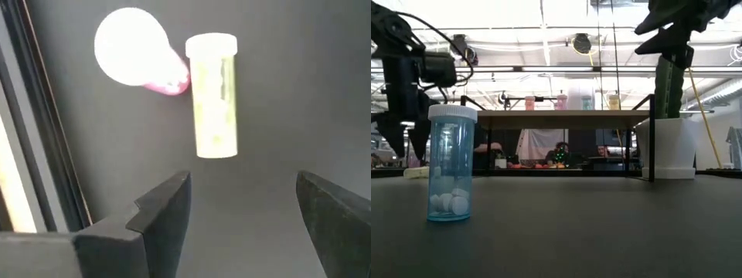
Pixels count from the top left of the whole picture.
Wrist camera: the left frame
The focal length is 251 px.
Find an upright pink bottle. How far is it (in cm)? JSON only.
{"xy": [137, 60], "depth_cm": 8.7}
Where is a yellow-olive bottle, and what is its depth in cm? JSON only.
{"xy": [214, 95], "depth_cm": 13.5}
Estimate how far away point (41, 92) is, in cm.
14.8
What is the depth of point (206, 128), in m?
0.137
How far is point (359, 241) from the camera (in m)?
0.064
